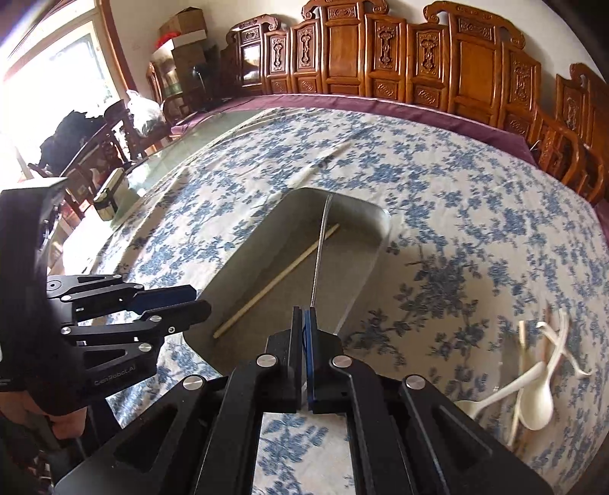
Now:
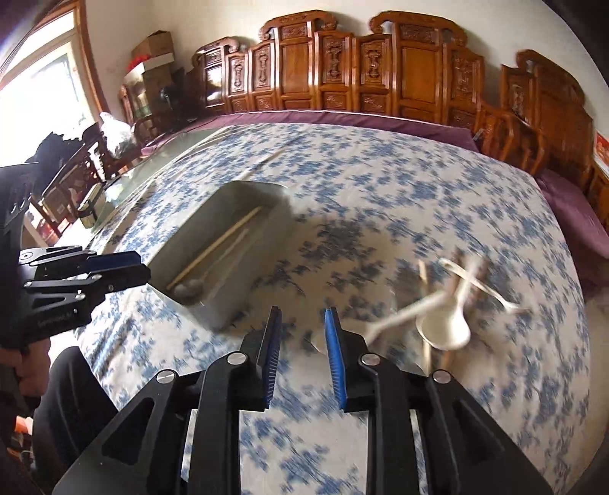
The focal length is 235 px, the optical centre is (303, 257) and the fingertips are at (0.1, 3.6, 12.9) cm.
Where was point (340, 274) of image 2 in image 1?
[444, 336]
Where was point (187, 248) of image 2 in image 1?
[243, 278]
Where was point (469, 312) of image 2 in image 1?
[551, 380]
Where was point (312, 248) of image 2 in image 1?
[411, 295]
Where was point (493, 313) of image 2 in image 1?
[567, 378]
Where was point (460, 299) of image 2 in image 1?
[550, 369]
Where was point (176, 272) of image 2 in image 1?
[228, 312]
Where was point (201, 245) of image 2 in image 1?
[258, 273]
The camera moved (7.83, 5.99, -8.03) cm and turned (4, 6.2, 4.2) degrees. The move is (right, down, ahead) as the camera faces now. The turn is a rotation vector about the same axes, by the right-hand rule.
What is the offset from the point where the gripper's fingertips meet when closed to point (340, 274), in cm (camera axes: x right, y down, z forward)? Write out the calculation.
Match in image 1: (444, 336)
Lens distortion: too large to triangulate
Depth ≈ 27.6 cm
Right of the camera = (x − centre x) × depth ÷ focal length = (340 − 303) × 27.6 ÷ 235 = 4.3 cm
Down from the camera = (y − centre y) × depth ÷ focal length = (274 − 257) × 27.6 ÷ 235 = 2.0 cm
From the fingertips = (right, down, depth) − fingertips = (4.3, 2.0, 27.6) − (0.1, 3.6, 12.9) = (4.2, -1.6, 14.7) cm
Between the fingers? no
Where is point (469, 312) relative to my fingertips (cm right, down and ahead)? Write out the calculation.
Match in image 1: (551, 380)
Lens distortion: too large to triangulate
Depth ≈ 21.5 cm
Right of the camera ≈ 19.1 cm
Down from the camera ≈ 6.4 cm
From the fingertips = (right, down, depth) − fingertips = (19.1, 6.4, 21.5) − (0.1, 3.6, 12.9) = (19.0, 2.8, 8.6) cm
Between the fingers? no
